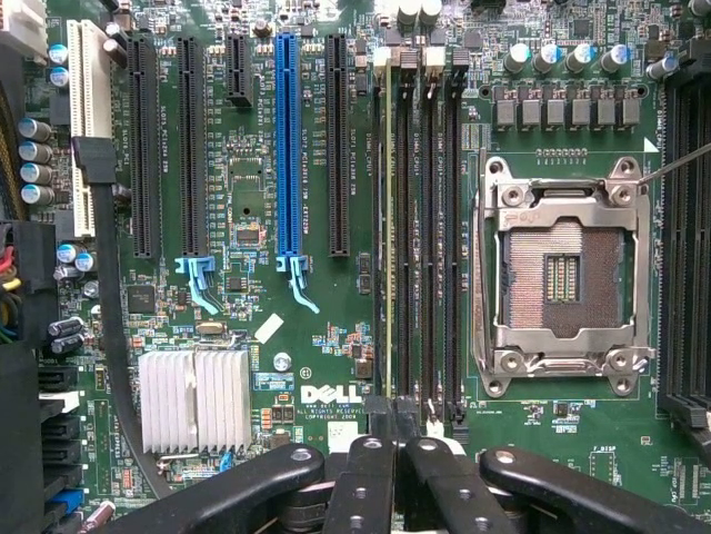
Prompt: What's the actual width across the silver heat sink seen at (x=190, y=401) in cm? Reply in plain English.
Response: Approximately 4.5 cm.

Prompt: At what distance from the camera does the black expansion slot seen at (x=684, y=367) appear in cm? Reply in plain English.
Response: Approximately 19.1 cm.

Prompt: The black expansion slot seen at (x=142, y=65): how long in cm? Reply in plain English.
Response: It's 9.1 cm long.

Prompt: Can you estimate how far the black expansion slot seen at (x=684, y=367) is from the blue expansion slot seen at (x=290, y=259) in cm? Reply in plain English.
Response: Looks like 17.9 cm.

